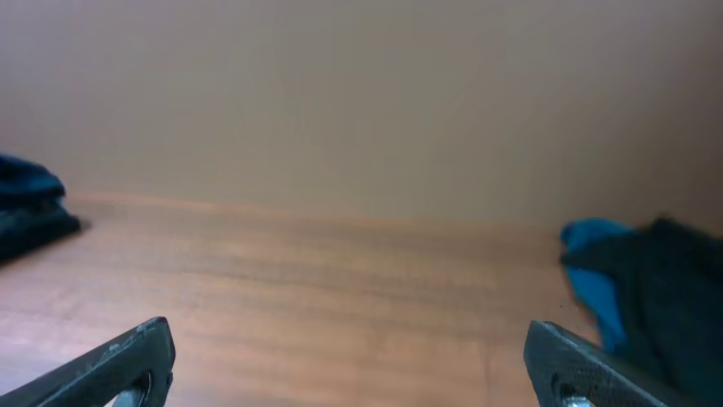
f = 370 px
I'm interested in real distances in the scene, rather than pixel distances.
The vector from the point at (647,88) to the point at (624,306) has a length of 31 centimetres.
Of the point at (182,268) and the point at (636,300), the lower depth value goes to the point at (636,300).
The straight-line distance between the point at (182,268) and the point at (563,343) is 49 centimetres.
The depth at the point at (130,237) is 56 centimetres.
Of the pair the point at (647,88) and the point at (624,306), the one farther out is the point at (647,88).
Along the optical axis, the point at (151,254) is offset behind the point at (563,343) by 43 centimetres.
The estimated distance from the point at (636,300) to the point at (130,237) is 67 centimetres.
